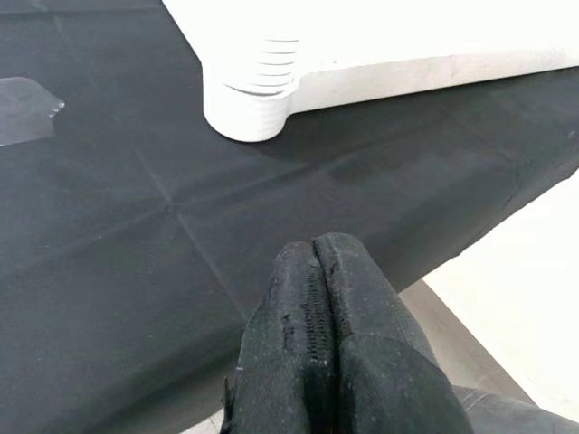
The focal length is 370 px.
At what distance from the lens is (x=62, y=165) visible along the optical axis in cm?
18.1

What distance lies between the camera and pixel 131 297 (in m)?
0.156

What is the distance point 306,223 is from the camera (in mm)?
204

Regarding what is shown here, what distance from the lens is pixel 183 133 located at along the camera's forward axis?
0.698 ft

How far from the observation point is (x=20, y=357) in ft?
0.440

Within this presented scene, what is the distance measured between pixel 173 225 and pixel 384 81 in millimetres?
196

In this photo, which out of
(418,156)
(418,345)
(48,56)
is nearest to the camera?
(418,345)

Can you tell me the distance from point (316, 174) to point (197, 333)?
0.379 ft

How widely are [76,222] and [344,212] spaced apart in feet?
0.453

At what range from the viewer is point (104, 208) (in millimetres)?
174

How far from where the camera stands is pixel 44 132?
7.42 inches

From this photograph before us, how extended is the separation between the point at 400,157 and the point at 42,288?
8.79 inches

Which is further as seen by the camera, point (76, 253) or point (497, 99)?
point (497, 99)

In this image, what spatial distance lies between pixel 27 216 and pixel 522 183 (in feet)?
1.144

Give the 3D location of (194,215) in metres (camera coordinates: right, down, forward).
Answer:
(-0.048, -0.001, 0.185)

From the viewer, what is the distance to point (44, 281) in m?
0.150

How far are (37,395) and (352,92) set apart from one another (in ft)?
0.810

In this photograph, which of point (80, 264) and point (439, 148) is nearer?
point (80, 264)

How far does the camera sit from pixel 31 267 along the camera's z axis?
15.1 centimetres

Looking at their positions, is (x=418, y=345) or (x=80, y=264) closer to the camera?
(x=418, y=345)

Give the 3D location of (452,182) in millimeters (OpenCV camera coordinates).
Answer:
(117, -26, 267)

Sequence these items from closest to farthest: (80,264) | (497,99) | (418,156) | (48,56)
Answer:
(80,264)
(48,56)
(418,156)
(497,99)

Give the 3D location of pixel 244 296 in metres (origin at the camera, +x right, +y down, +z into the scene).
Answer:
(-0.022, 0.036, 0.171)
